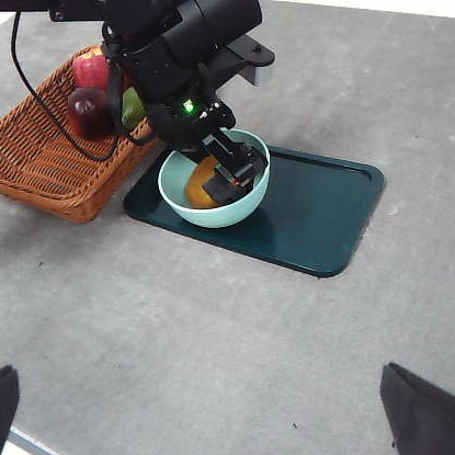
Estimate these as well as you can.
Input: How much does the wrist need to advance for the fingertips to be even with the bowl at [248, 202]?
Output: The bowl at [248, 202] is 37.3 cm ahead.
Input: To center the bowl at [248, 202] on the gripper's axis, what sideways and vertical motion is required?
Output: Go 4.8 cm to the right and 5.0 cm down.
